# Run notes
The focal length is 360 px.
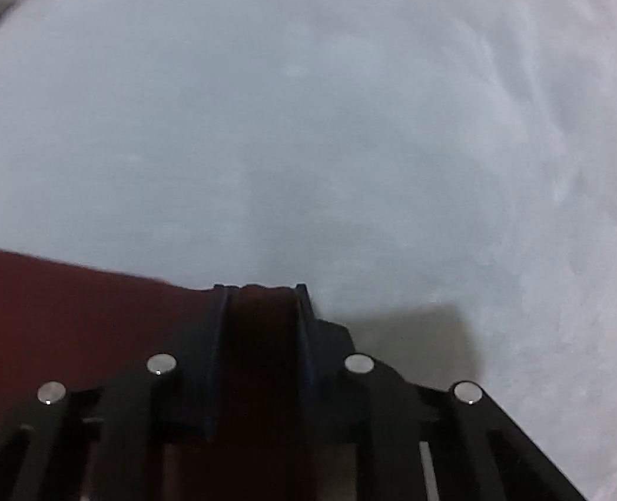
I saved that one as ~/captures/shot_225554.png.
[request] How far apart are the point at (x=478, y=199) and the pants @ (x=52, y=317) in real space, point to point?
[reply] Approximately 0.215m.
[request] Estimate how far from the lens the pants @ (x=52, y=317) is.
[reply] Approximately 0.155m.
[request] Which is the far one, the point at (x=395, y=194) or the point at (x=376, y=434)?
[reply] The point at (x=395, y=194).
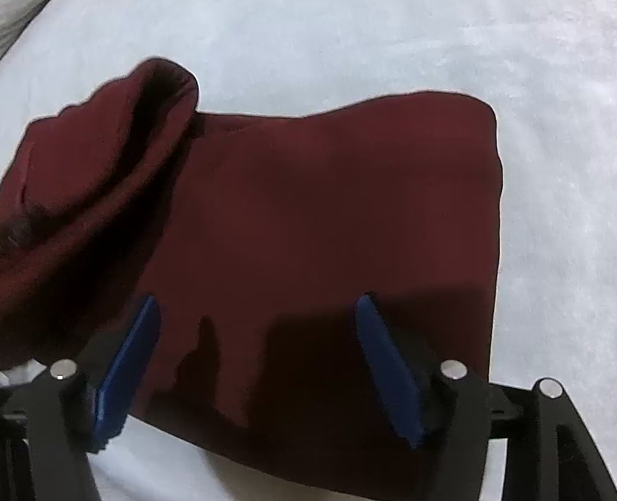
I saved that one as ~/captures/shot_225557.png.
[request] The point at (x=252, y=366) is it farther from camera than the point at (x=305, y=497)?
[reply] No.
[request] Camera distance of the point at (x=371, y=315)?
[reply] Approximately 0.098m.
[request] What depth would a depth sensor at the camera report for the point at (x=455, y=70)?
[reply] Approximately 0.169m.
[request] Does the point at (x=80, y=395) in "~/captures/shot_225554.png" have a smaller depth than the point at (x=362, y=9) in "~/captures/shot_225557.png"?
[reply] Yes.
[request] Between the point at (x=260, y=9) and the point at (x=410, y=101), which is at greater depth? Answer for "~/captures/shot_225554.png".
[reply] The point at (x=260, y=9).
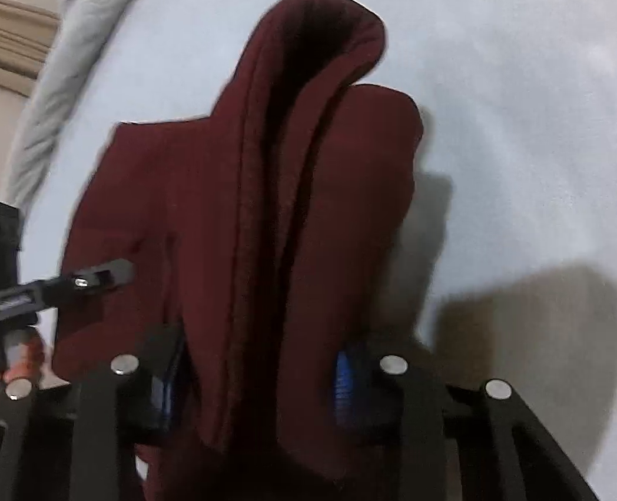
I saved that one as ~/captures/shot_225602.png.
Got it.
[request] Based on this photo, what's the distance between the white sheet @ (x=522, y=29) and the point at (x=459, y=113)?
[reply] Approximately 0.057m.
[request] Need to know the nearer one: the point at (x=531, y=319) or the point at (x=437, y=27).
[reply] The point at (x=531, y=319).
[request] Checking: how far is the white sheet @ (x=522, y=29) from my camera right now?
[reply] Approximately 0.129m.
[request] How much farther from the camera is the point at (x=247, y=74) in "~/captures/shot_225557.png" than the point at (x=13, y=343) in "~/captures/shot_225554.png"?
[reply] 0.071m.
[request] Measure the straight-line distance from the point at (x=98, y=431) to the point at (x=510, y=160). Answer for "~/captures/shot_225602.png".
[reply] Approximately 0.164m.
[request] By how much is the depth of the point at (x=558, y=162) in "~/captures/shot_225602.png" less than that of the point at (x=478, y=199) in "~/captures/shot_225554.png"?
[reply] 0.027m.
